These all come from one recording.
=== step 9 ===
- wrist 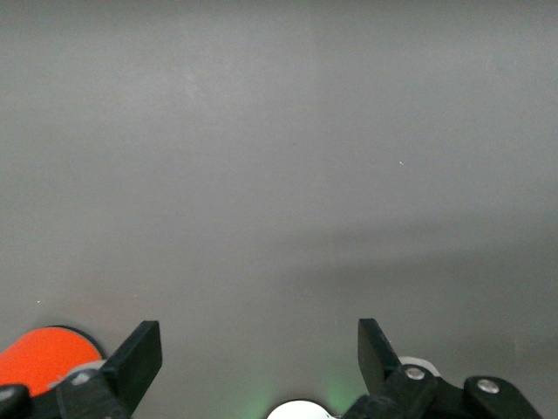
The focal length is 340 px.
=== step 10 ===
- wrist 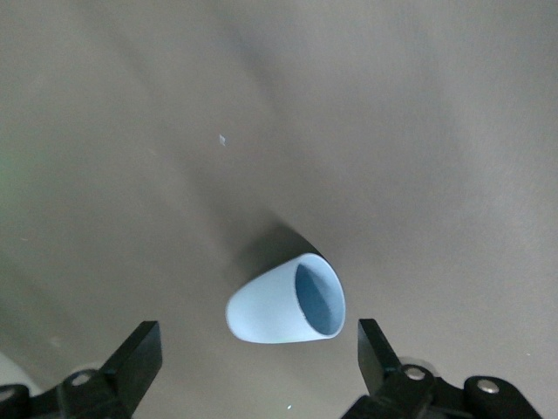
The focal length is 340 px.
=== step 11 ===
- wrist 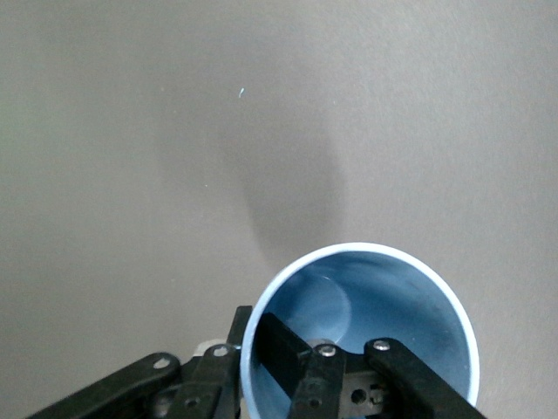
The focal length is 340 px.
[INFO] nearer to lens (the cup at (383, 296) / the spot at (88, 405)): the spot at (88, 405)
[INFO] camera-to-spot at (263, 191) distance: 27.6 cm
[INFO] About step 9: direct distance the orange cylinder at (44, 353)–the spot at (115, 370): 62.2 cm
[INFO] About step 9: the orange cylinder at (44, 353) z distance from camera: 58.6 cm
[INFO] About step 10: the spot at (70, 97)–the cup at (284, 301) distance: 26.6 cm
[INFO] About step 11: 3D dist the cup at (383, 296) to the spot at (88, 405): 13.2 cm
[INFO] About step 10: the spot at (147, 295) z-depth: 42.9 cm
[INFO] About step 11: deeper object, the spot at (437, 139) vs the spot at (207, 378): the spot at (437, 139)
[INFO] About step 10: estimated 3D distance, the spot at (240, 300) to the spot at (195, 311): 11.3 cm
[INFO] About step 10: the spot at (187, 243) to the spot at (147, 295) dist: 12.1 cm
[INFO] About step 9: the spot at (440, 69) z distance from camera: 55.7 cm
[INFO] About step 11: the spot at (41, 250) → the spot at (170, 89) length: 20.6 cm
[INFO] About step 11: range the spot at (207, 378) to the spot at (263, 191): 18.9 cm
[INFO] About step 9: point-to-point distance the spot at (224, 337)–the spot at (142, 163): 35.6 cm
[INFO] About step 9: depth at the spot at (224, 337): 64.9 cm
